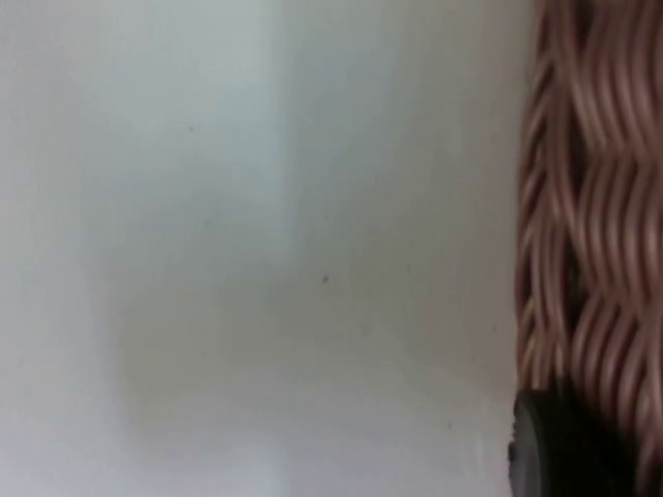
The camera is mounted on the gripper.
I'd like to know the distance between the point at (514, 382) and the point at (17, 436). (in cm) No need to be exact. 11 cm
Estimate the real-world distance between the point at (506, 321) and the point at (438, 271). (in cm) No need to be exact. 2 cm
Which is farther out, the point at (255, 79) or the point at (438, 271)? the point at (438, 271)
